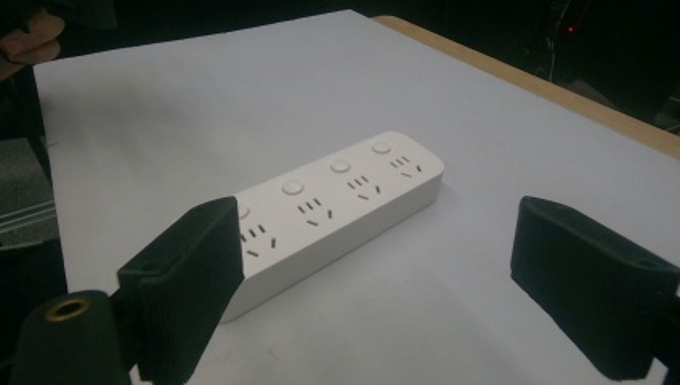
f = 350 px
What's the range from the camera to the strip seen at (337, 206) (millimetres)? 238
What's the range from the camera to the surface at (489, 28) (millimetres)? 1701
What's the range from the camera to the surface at (412, 259) (millimetres)? 248
